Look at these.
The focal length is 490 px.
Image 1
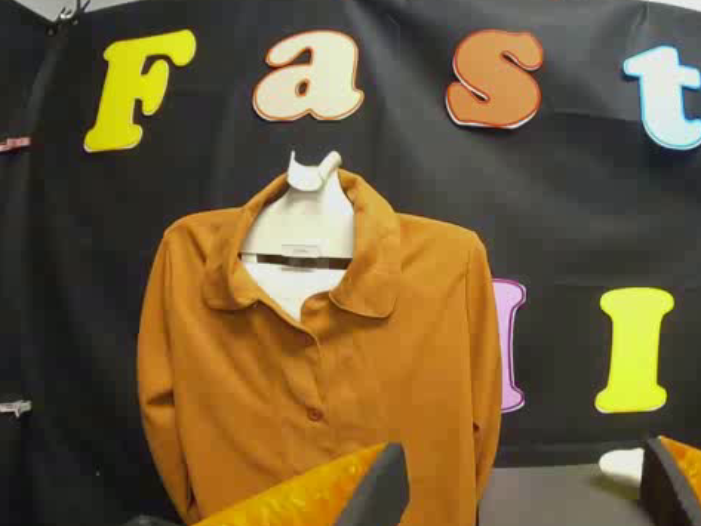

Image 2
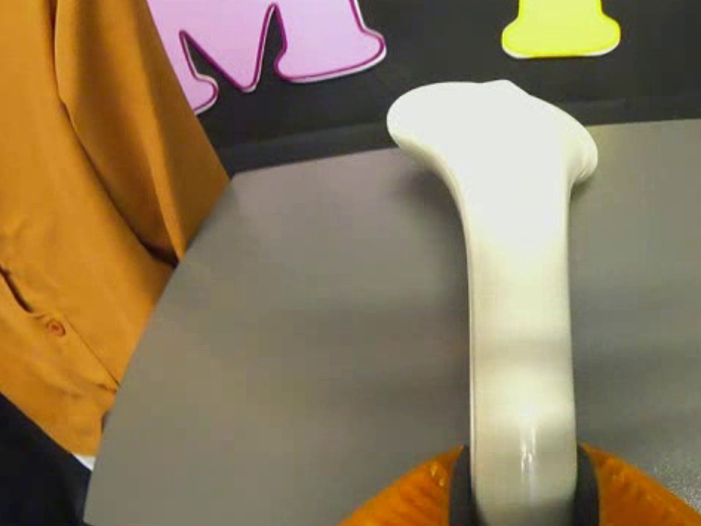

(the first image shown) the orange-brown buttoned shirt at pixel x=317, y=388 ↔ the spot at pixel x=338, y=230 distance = 19.8 centimeters
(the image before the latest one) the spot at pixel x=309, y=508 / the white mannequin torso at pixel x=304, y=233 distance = 44.9 centimeters
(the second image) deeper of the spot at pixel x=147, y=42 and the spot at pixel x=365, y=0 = the spot at pixel x=365, y=0
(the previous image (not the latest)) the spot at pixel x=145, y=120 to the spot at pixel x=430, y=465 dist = 98.8 centimeters
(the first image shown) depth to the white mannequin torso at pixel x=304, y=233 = 54.5 centimeters
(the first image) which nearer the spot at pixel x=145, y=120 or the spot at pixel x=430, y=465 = the spot at pixel x=430, y=465
